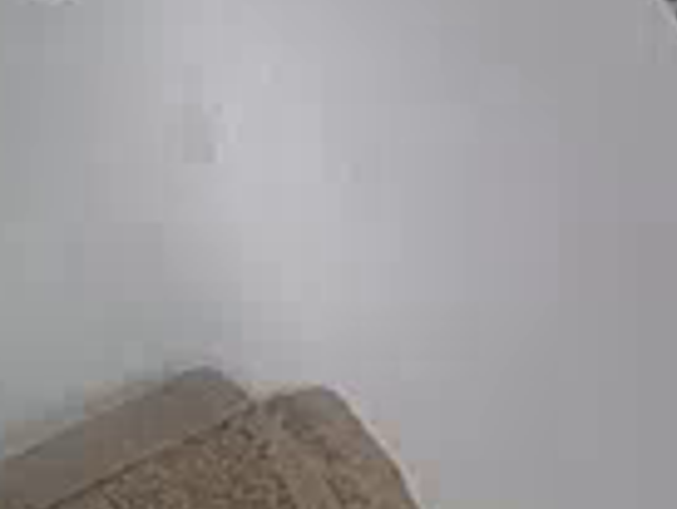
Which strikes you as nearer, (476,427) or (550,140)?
(476,427)

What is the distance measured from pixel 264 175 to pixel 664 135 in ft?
0.561

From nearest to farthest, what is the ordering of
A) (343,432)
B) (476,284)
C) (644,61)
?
(343,432) < (476,284) < (644,61)

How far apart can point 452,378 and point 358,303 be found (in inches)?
1.30

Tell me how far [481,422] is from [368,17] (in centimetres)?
14.1

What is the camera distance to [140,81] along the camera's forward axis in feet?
0.977

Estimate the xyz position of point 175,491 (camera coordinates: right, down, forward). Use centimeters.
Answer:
(-3.4, 5.1, 23.7)

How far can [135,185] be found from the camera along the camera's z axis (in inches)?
11.08

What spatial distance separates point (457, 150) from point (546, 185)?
1.35 inches

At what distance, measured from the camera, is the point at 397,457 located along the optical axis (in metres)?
0.274

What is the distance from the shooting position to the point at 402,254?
30.8 centimetres

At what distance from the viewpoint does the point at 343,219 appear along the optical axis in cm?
30.5

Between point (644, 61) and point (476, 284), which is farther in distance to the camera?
point (644, 61)

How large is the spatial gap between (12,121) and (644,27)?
25.7cm

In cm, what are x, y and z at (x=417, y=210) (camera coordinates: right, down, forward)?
(2.4, -1.3, 31.9)

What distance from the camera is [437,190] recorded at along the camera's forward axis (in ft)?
1.071

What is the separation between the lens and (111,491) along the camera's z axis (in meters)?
0.232

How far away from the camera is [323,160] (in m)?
0.313

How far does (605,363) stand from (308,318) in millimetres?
99

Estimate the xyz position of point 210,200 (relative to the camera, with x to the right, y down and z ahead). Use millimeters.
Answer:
(-32, -14, 289)

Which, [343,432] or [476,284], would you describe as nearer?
[343,432]

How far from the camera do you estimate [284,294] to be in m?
0.284

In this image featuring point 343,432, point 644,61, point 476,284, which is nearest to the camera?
point 343,432
